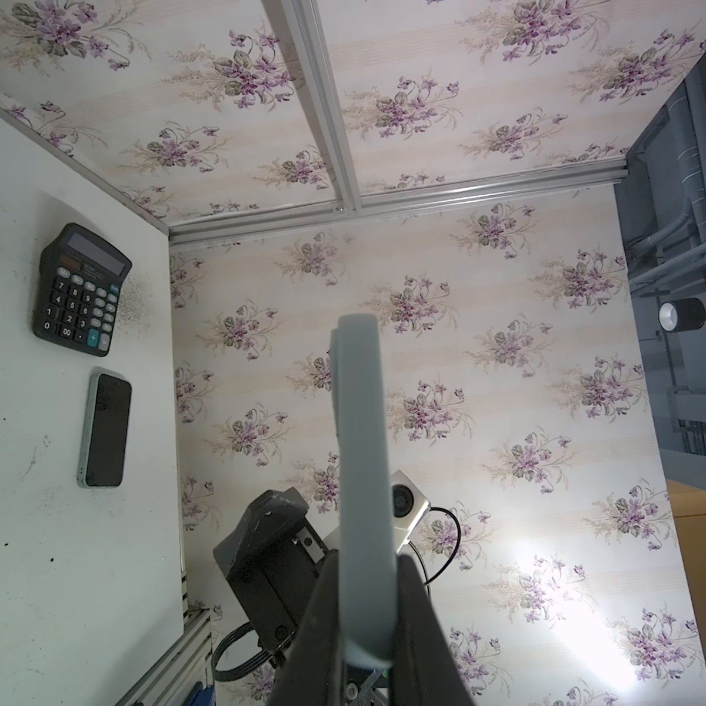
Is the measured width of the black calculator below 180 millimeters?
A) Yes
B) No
A)
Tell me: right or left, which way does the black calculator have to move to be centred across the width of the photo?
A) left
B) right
B)
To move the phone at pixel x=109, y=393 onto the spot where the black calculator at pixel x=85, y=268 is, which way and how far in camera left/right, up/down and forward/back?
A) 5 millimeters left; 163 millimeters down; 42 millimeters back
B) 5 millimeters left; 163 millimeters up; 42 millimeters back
B)
